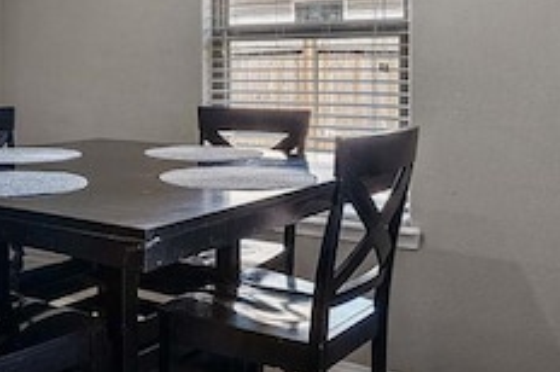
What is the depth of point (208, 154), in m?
2.639
